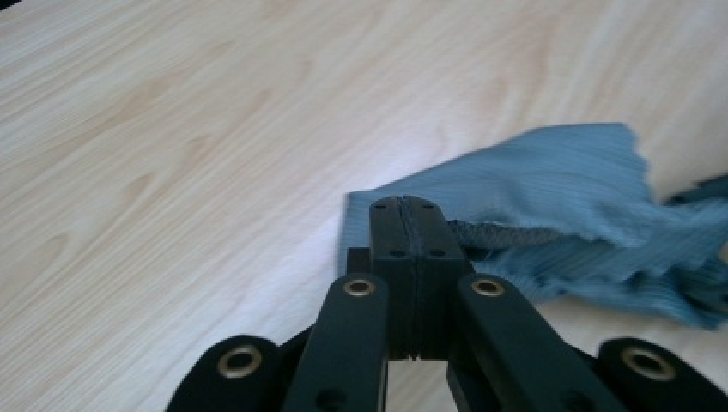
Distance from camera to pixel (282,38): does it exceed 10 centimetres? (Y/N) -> Y
